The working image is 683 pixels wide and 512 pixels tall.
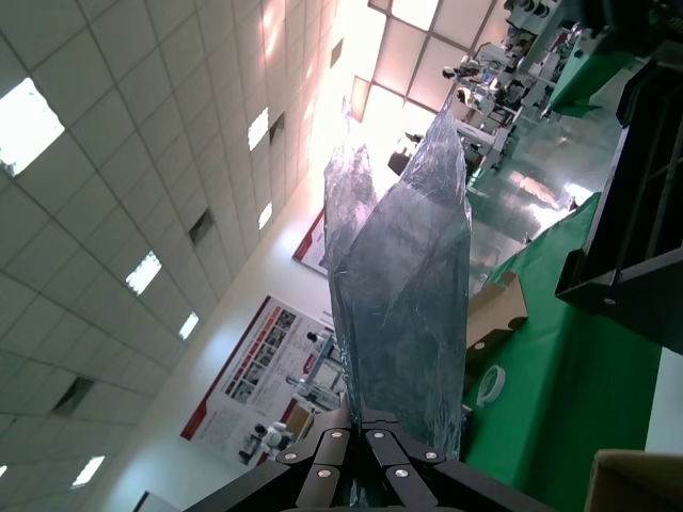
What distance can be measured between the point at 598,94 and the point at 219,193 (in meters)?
5.425

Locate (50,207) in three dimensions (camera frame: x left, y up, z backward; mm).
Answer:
(2485, 404, -3575)

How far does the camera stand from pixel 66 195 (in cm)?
367.5

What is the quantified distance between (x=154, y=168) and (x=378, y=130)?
657.1 centimetres

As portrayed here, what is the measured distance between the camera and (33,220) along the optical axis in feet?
11.424

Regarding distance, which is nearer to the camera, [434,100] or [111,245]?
[111,245]

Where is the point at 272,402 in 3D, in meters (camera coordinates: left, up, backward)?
(1.212, -2.726, -7.671)

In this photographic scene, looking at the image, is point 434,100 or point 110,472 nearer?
point 110,472

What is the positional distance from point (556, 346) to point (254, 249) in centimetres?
845.7

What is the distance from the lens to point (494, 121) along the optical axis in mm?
7198

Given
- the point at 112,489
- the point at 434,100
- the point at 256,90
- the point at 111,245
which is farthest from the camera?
the point at 434,100

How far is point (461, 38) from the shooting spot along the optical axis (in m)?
7.720

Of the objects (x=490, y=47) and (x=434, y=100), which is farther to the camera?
(x=434, y=100)

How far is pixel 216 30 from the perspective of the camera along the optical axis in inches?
175.20

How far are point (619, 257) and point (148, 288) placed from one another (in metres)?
6.101

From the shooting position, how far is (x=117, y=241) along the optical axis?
4660 millimetres

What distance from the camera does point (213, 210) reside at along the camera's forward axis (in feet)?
21.144

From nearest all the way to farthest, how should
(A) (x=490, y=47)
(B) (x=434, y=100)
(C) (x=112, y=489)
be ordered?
(A) (x=490, y=47)
(C) (x=112, y=489)
(B) (x=434, y=100)

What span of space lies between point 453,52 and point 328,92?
253.0cm

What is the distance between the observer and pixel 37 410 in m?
4.795

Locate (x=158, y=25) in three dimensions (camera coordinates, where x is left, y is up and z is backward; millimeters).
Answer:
(1607, 2044, -3695)

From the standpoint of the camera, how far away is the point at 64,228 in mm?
3848

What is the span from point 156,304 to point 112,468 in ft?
11.045
